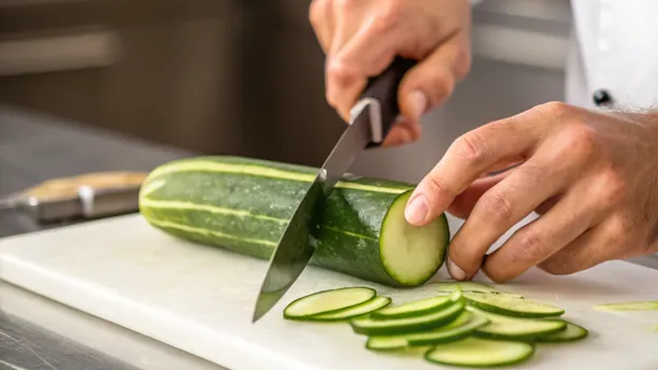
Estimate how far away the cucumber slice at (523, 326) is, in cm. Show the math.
Edges: (469, 310), (566, 323)
Real size ≈ 4.0 cm
Size in the image = sqrt((566 - 469)^2 + (323 - 310)^2) = 98 px
Focal length ≈ 1740 px
Depth = focal length * real size / size in the image = 1740 * 4.0 / 98 = 71.0 cm
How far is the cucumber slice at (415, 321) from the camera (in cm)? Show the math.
Edges: (353, 329), (464, 310)
Real size ≈ 4.6 cm
Size in the image = sqrt((464 - 353)^2 + (329 - 310)^2) = 113 px
Depth = focal length * real size / size in the image = 1740 * 4.6 / 113 = 70.8 cm
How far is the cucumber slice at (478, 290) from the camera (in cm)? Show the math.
Edges: (433, 284), (522, 298)
Real size ≈ 4.1 cm
Size in the image = sqrt((522 - 433)^2 + (298 - 284)^2) = 90 px
Depth = focal length * real size / size in the image = 1740 * 4.1 / 90 = 79.3 cm
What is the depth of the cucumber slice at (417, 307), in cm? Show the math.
Edges: (372, 317), (453, 300)
Real size ≈ 3.4 cm
Size in the image = sqrt((453 - 372)^2 + (317 - 300)^2) = 83 px
Depth = focal length * real size / size in the image = 1740 * 3.4 / 83 = 71.3 cm
